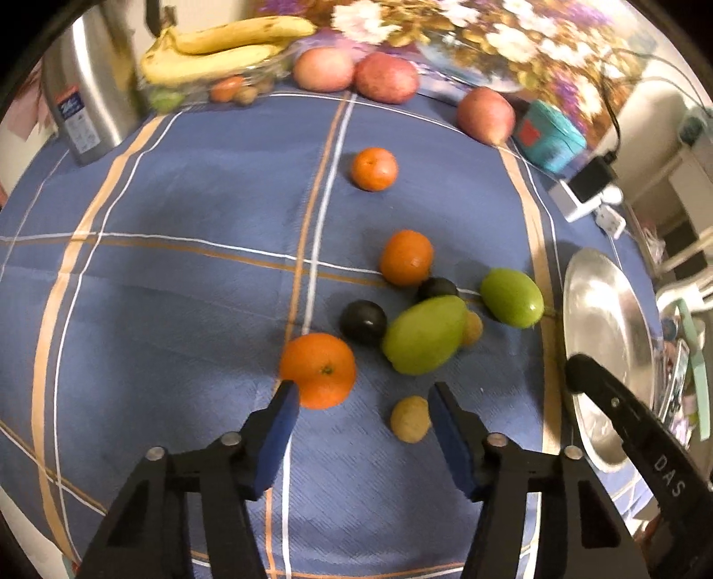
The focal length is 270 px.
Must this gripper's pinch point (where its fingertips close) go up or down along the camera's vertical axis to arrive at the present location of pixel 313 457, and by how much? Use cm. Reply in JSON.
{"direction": "down", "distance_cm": 4.7}

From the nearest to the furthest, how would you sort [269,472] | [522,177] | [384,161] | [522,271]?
[269,472] < [384,161] < [522,271] < [522,177]

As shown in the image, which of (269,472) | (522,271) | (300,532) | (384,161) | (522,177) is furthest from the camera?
(522,177)

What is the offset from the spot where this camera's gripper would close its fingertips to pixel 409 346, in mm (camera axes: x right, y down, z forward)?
(26, -17, 9)

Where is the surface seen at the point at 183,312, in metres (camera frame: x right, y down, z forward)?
(-0.113, 0.000, 0.148)

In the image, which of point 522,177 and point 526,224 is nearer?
point 526,224

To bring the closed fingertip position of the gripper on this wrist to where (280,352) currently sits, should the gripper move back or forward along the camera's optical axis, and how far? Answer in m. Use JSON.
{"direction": "forward", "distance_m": 0.023}

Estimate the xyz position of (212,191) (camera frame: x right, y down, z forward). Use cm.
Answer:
(-11.7, -9.6, 17.8)

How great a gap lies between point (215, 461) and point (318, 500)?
3.81 inches

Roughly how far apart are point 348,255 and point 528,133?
341 mm

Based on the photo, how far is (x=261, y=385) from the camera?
0.479 ft

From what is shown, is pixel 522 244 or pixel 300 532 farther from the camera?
pixel 522 244

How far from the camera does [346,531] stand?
12.5 cm

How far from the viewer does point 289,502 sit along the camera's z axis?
12.6 cm

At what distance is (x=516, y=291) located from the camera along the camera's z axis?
16.5 centimetres

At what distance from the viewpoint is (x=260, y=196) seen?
0.184 metres

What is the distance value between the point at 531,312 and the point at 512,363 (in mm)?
42

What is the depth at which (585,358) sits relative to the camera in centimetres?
12.5

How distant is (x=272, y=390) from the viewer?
146 mm

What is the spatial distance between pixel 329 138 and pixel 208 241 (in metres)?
0.146

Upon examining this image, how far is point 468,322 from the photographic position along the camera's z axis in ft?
0.527

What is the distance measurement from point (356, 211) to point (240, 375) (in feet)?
0.459

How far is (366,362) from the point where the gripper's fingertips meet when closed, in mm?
32

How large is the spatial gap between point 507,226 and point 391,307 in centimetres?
14.9

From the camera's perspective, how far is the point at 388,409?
0.155m

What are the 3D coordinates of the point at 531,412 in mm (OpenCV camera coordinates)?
(133, 77, 173)

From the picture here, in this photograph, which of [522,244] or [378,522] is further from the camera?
[522,244]
